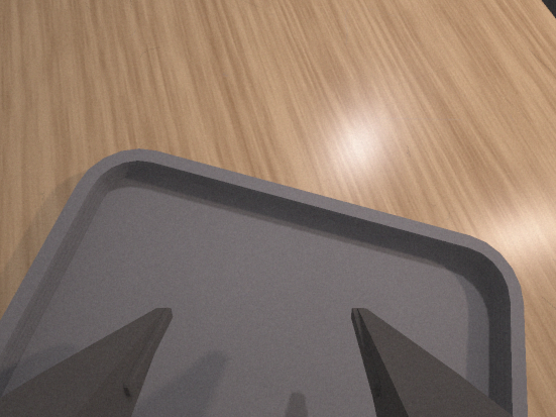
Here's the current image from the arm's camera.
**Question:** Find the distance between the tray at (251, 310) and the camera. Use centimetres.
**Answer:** Maybe 14.3 cm.

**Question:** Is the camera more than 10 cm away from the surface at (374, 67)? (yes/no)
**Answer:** yes

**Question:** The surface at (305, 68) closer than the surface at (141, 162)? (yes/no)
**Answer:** no

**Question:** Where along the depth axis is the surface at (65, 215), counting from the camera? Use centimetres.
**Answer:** It's about 14.2 cm away.

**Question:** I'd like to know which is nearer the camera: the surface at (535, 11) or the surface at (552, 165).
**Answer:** It looks like the surface at (552, 165) is nearer.

